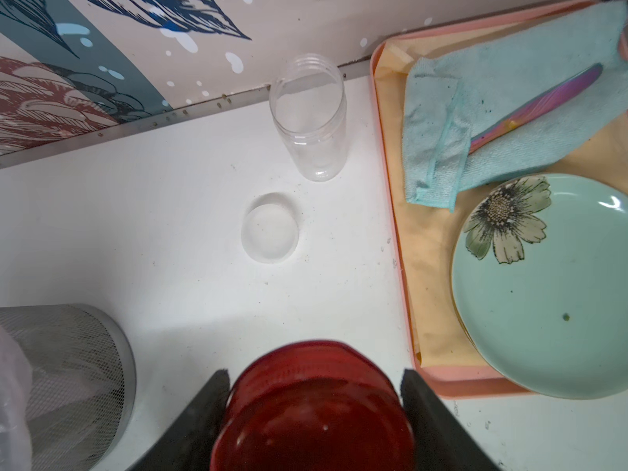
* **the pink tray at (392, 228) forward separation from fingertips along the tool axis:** 0.202 m
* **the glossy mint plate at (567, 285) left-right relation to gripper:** right
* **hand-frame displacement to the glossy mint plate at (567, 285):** 0.252 m right / 0.073 m down / 0.153 m forward
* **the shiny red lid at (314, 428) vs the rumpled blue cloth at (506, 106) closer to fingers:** the shiny red lid
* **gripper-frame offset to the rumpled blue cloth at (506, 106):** 0.211 m right / 0.074 m up / 0.260 m forward
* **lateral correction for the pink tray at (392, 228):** right
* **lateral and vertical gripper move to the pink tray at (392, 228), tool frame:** 0.085 m right / 0.039 m down
